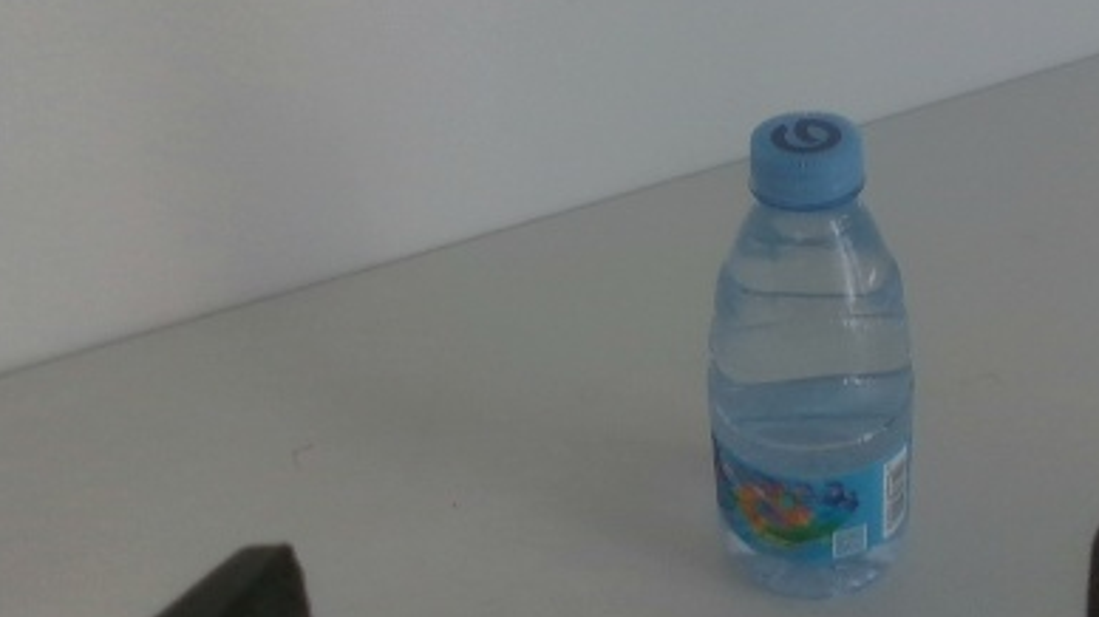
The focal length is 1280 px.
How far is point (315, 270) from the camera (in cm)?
62.5
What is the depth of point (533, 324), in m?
0.59
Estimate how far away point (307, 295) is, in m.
0.63
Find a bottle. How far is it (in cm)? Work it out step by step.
Pixel: (814, 324)
Endpoints: (712, 355), (907, 355)
Apparent span = 907 - 712 = 195 px
Actual span ≈ 6.0 cm
Distance from the camera = focal length · actual span / apparent span = 1280 · 6.0 / 195 = 39.4 cm
